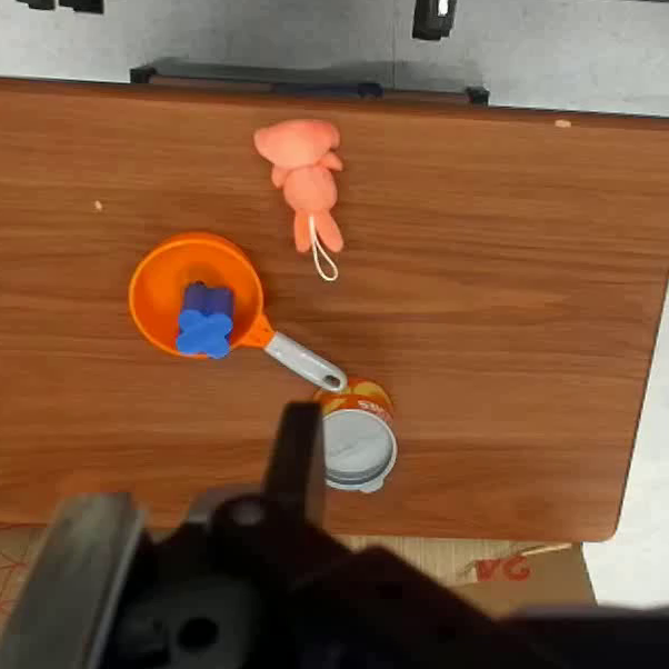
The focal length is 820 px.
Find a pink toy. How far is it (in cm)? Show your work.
Pixel: (296, 142)
Edges: (298, 120), (298, 250)
Apparent size = 250 − 120 = 130 px
Real size ≈ 8.3 cm
Depth = focal length × real size ÷ apparent size = 820 × 8.3 ÷ 130 = 52.4 cm
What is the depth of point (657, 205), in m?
0.561
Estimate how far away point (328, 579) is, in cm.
9.3
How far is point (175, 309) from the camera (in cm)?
57.3
